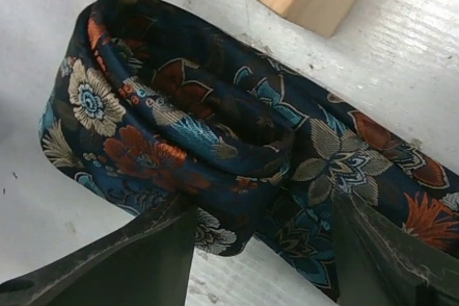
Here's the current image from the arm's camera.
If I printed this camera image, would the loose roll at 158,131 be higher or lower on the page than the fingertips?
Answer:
higher
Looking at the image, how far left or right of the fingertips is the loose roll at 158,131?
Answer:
2.9 cm left
